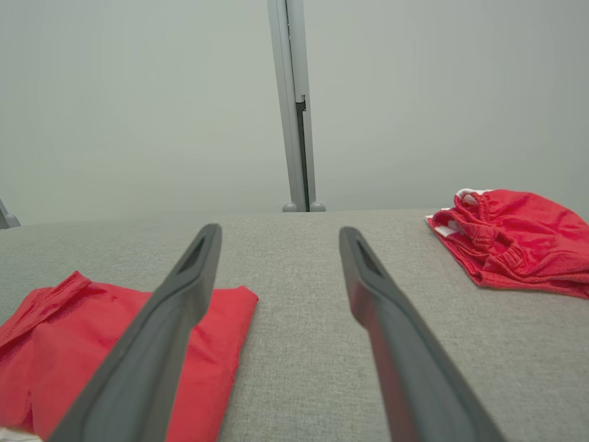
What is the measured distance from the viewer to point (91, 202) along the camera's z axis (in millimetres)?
885

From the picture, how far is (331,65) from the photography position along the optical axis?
24.32 inches

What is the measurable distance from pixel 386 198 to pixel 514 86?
33.5 cm

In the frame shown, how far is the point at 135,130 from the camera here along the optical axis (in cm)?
75.0

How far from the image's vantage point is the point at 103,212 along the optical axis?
891 mm

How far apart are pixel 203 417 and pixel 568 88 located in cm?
80.6

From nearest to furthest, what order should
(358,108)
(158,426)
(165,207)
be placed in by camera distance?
(158,426) < (358,108) < (165,207)

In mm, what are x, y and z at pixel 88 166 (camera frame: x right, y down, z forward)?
(-590, -158, 823)

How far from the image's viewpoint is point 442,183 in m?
0.705

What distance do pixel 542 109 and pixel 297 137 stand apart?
505mm

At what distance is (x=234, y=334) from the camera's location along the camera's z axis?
0.774 ft

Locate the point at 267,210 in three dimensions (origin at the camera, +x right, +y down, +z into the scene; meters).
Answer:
(-0.074, -0.029, 0.806)

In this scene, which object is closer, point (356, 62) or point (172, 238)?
point (172, 238)

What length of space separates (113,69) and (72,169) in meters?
0.339

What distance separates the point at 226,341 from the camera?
0.228 meters

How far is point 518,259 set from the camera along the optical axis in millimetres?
281

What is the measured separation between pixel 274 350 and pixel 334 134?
548 mm

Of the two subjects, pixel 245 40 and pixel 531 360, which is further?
pixel 245 40

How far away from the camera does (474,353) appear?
22.8 centimetres

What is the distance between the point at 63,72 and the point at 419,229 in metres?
0.885

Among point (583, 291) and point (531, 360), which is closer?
point (531, 360)

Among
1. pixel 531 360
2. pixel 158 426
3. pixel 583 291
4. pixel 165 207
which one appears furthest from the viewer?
pixel 165 207

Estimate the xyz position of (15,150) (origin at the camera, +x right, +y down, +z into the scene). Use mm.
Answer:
(-833, -211, 834)
